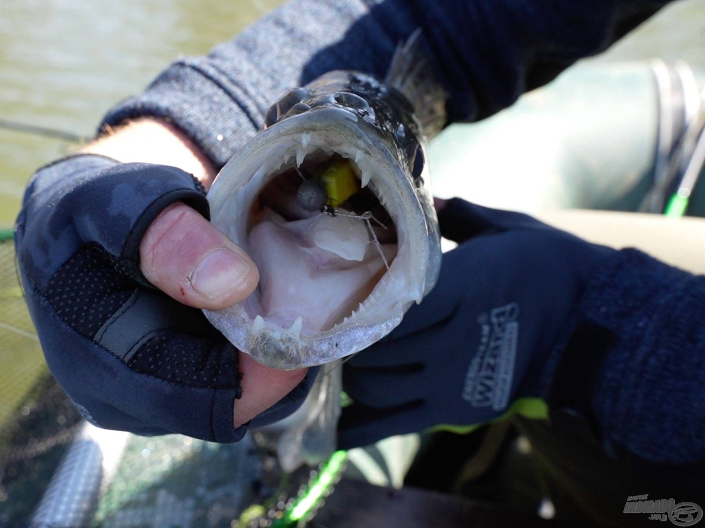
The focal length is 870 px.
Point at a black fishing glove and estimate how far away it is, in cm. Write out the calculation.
Position in the image: (121, 307)
Opposite edges: (49, 165), (199, 438)
Size in pixels = √((199 − 49)² + (438 − 165)²) = 311 px
Real size ≈ 9.5 cm
Depth = focal length × real size ÷ size in pixels = 870 × 9.5 ÷ 311 = 26.6 cm
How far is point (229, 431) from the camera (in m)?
0.27
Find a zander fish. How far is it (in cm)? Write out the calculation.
Position in the image: (335, 213)
Opposite edges: (281, 368), (416, 33)
Size in pixels = √((416 − 281)² + (368 − 33)²) = 361 px
Real size ≈ 11.4 cm
Depth = focal length × real size ÷ size in pixels = 870 × 11.4 ÷ 361 = 27.5 cm
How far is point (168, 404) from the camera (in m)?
0.26
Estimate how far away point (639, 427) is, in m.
0.34
